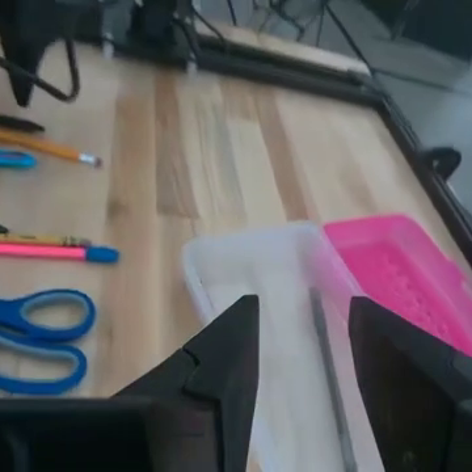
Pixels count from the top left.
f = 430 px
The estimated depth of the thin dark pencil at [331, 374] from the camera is 33.3 cm.
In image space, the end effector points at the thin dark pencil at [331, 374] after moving down.
